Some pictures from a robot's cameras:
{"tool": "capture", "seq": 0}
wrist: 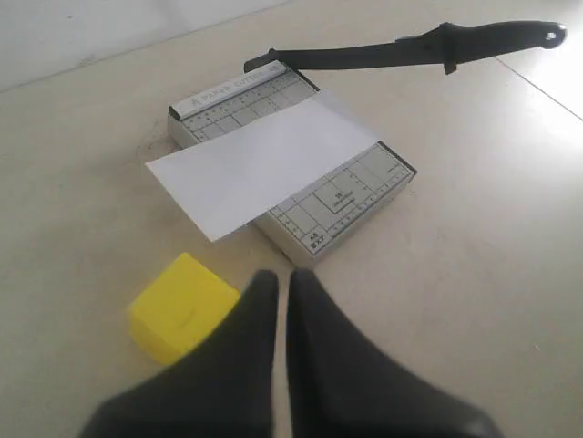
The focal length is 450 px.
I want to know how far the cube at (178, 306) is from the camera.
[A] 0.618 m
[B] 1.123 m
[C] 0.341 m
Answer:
C
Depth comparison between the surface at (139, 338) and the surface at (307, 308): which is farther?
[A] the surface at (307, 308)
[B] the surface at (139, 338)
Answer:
B
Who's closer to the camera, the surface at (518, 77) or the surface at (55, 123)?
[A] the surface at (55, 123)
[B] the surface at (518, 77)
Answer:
A
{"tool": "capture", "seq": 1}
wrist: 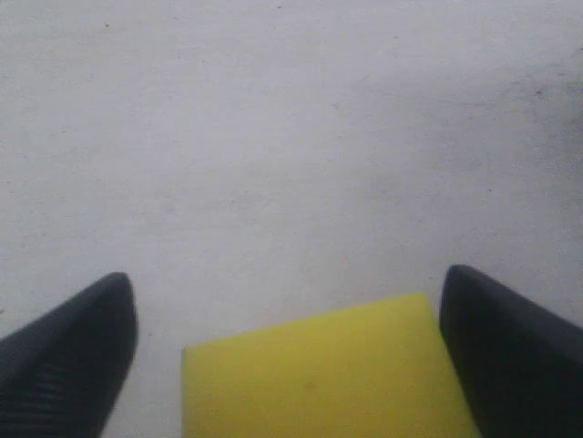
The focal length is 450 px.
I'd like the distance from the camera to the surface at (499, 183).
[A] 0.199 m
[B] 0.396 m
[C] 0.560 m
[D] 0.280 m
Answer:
A
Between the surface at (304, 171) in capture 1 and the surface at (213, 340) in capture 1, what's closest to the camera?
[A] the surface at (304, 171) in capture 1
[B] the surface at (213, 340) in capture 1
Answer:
B
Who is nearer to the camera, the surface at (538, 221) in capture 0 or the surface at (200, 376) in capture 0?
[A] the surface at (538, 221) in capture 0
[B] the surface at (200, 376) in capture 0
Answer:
B
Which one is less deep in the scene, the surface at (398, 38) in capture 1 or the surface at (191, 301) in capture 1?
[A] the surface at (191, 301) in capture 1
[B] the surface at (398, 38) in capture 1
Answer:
A
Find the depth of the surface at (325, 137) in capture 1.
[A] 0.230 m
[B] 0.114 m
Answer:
A
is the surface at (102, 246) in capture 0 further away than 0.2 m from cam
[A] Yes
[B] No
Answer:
A
